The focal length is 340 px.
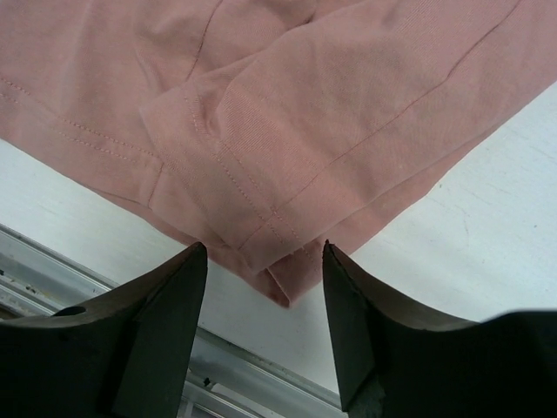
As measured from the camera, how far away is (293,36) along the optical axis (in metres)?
0.13

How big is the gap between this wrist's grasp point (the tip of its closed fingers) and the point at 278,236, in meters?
0.01

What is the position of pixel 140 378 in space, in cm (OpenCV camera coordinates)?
(-3.2, 3.8, 7.9)

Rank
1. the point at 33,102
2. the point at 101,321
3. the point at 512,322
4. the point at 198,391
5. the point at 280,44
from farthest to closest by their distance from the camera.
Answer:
the point at 198,391, the point at 33,102, the point at 280,44, the point at 101,321, the point at 512,322

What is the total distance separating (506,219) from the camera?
0.569 feet

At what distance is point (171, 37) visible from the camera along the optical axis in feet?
0.48

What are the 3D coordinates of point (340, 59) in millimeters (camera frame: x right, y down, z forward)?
(25, -62, 137)

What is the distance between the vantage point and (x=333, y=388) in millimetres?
190

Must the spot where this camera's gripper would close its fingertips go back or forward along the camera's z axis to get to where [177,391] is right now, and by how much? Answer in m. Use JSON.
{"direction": "back", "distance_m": 0.040}

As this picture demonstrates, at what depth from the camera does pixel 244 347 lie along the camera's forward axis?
185mm

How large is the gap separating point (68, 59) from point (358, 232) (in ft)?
0.52

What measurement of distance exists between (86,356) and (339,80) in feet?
0.43

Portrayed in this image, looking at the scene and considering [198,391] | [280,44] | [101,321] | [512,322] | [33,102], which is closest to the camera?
[512,322]

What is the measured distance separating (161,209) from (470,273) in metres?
0.16

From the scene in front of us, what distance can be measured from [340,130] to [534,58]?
0.09m

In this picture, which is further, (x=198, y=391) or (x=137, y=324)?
(x=198, y=391)

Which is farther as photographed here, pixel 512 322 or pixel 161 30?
pixel 161 30

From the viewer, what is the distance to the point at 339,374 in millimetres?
110

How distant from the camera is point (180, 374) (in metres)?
0.11

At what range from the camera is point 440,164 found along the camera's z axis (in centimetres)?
16.1

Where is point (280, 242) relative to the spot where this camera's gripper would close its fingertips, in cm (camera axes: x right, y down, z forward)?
(0.7, -0.3, 0.8)

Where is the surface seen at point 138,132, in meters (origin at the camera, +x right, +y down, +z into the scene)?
(-0.065, -0.038, 0.157)

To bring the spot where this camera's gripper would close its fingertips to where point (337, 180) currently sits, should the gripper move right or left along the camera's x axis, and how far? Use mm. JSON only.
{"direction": "right", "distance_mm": 34}

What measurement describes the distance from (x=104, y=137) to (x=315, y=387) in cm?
17.3

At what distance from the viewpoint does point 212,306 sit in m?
0.18

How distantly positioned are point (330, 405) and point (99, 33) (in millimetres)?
227

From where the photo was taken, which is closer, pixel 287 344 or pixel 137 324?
pixel 137 324
